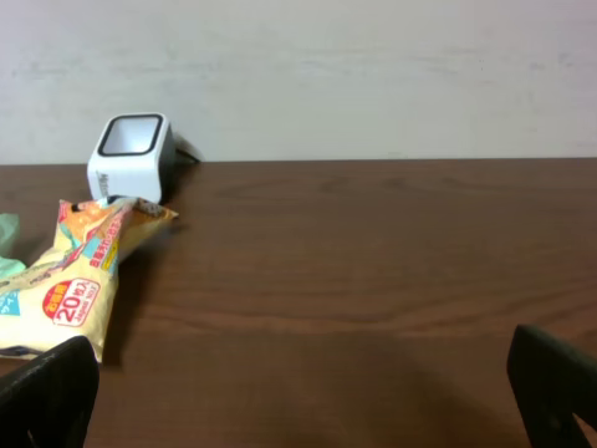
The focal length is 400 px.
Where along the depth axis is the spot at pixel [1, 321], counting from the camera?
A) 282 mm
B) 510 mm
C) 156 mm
A) 282 mm
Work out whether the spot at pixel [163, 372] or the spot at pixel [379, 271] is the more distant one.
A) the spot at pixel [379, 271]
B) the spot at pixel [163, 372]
A) the spot at pixel [379, 271]
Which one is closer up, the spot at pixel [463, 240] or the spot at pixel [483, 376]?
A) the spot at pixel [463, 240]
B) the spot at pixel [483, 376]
B) the spot at pixel [483, 376]
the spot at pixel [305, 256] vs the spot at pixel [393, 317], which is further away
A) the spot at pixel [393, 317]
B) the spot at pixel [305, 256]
B) the spot at pixel [305, 256]
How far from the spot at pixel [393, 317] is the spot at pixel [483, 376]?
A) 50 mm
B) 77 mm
B) 77 mm
